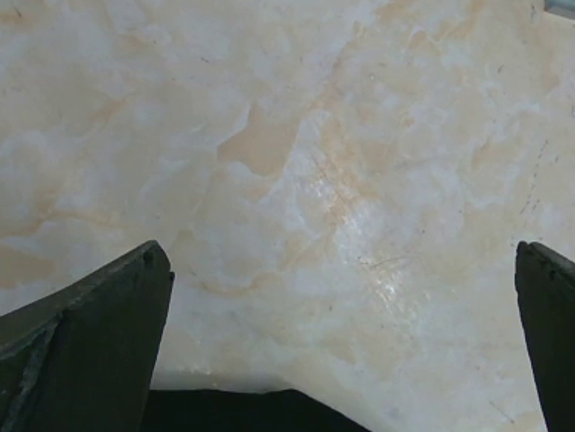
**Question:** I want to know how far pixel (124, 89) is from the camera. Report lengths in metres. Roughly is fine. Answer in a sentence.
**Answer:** From where the picture was taken, pixel (124, 89) is about 0.25 m away.

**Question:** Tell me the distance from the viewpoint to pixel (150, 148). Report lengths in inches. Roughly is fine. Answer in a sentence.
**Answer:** Pixel (150, 148) appears at a camera distance of 10 in.

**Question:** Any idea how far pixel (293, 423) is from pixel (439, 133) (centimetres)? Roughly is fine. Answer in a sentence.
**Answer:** The distance of pixel (293, 423) from pixel (439, 133) is about 16 cm.

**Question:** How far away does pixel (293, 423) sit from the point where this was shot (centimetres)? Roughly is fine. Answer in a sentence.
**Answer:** Seen from the camera, pixel (293, 423) lies at a depth of 25 cm.

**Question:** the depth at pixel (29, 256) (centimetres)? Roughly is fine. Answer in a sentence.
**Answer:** From the lens, pixel (29, 256) is about 23 cm away.

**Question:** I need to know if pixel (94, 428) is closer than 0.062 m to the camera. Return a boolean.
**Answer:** false

